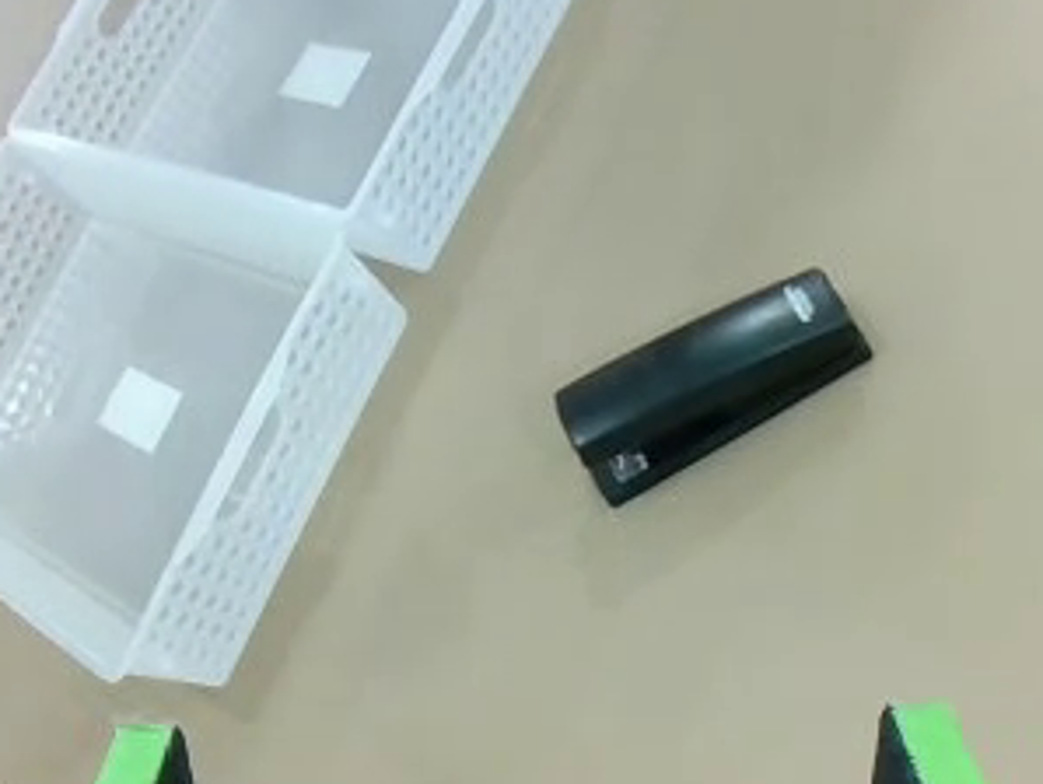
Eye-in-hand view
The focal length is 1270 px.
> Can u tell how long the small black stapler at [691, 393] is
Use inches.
It's 4.4 inches long.
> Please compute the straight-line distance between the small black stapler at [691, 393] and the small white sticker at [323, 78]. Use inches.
Somewhere around 12.9 inches.
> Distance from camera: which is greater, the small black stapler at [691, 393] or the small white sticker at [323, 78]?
The small white sticker is further.
